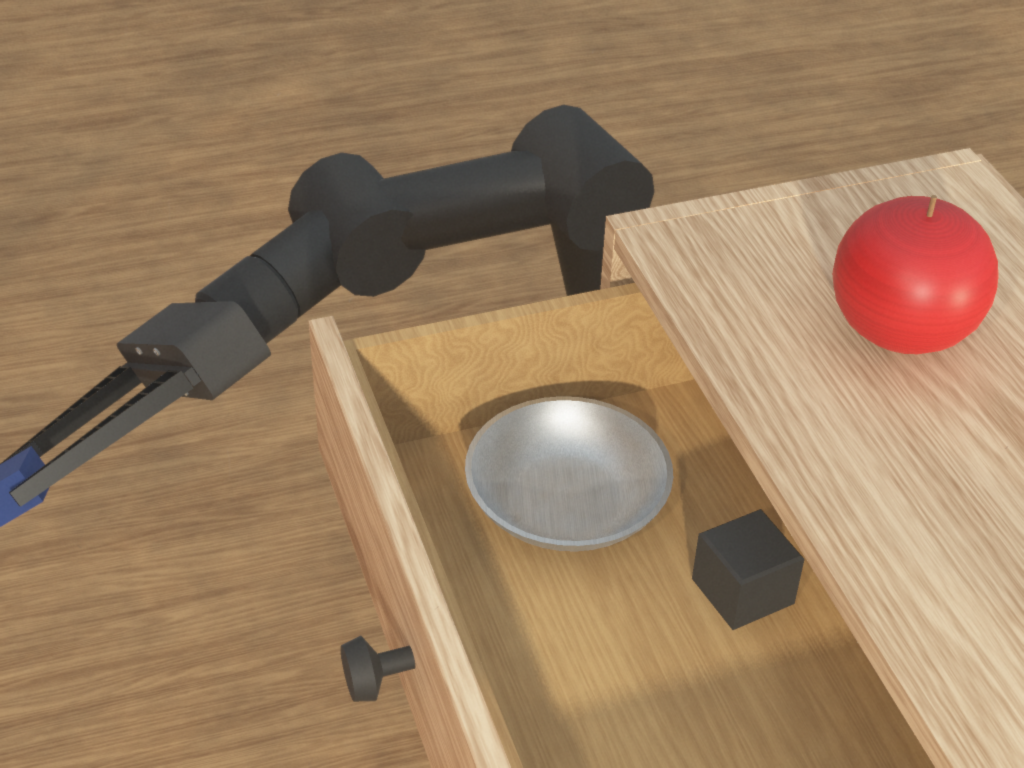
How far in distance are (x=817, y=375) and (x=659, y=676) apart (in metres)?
0.153

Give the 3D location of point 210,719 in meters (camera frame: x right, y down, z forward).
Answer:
(-0.228, 0.253, 1.210)

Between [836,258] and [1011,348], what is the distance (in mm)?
95

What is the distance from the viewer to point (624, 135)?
5.909 feet

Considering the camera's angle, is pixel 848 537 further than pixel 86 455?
No

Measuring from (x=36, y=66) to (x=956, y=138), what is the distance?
1.066 metres

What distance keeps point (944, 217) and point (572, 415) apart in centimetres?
21.6

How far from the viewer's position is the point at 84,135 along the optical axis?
1.776m

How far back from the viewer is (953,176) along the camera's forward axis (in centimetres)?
84.2

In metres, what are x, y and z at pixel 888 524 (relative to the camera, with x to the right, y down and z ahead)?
(0.155, 0.058, 0.658)

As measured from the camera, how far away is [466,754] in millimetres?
599

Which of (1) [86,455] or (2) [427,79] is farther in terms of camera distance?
(2) [427,79]

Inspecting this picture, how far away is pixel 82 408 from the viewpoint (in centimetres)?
97.6

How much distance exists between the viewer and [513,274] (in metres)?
1.613

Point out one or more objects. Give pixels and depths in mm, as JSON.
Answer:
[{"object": "cube", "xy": [747, 569], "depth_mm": 724}]

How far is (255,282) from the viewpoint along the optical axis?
0.969m

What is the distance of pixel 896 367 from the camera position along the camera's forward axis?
730mm

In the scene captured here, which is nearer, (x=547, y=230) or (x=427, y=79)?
(x=547, y=230)
